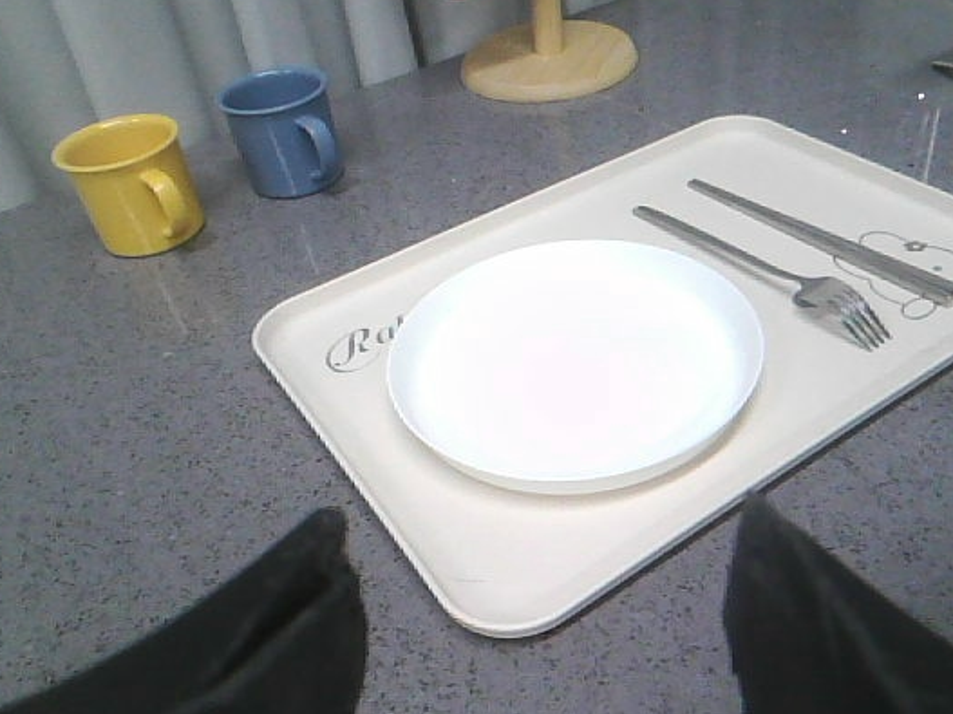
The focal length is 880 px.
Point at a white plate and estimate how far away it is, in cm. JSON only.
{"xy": [565, 366], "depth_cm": 44.9}
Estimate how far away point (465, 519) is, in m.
0.382
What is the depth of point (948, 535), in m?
0.353
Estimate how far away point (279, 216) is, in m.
0.611
